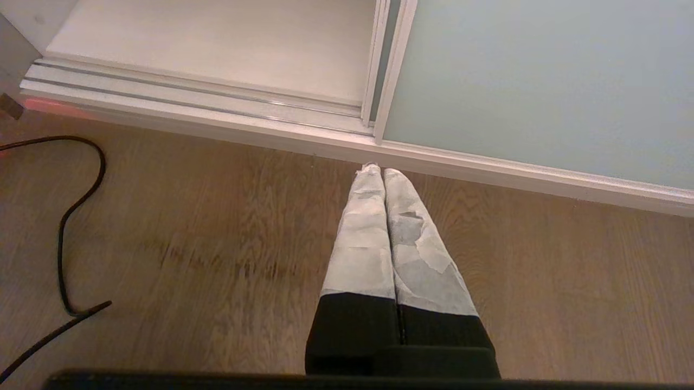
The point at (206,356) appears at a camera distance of 64.1 cm.
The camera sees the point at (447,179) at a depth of 82.1 cm.
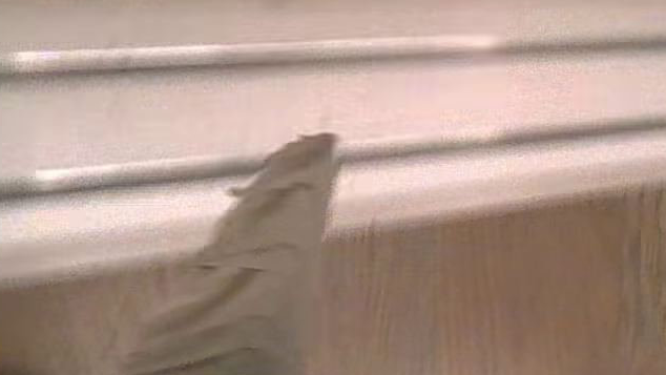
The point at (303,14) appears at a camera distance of 29.7 cm.
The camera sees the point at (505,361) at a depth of 44.3 cm.
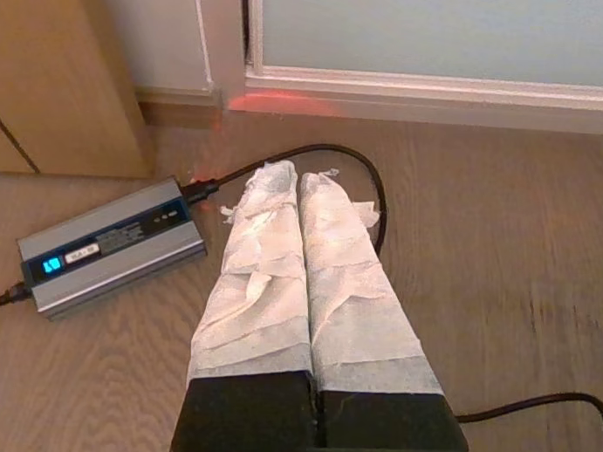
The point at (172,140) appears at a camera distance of 83.8 cm.
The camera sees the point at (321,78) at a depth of 81.0 cm.
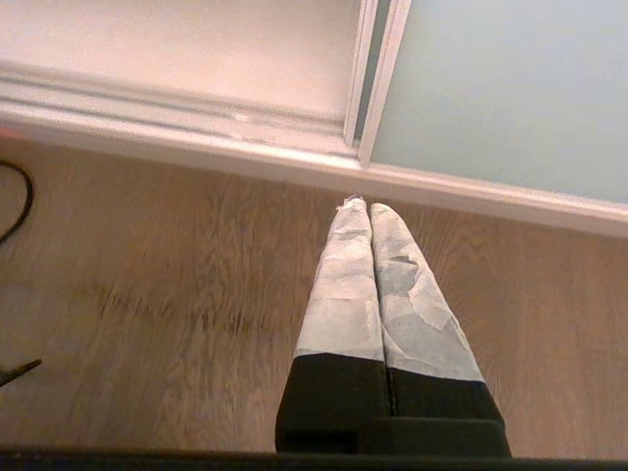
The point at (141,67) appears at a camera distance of 79.8 cm.
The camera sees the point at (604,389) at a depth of 69.4 cm.
